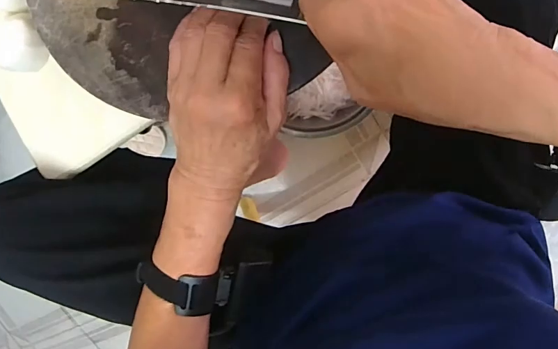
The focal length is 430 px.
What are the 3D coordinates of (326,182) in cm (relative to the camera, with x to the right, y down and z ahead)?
(9.5, 1.7, 86.1)

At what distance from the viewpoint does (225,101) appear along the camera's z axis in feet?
0.851

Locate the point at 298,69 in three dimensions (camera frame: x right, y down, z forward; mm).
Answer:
(15, -77, 309)

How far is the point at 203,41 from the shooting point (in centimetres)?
26.1

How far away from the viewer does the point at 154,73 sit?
0.316 metres

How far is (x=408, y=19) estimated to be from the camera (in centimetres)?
18.2

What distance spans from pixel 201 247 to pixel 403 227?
0.176 metres

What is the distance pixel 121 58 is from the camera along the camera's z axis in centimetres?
31.3

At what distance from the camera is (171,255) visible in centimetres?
31.6

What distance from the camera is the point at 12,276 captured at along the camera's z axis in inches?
13.58

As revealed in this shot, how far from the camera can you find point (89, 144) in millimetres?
380

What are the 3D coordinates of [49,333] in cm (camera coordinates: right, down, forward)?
(-65.9, 48.8, 106.9)

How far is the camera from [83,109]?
36.9 centimetres
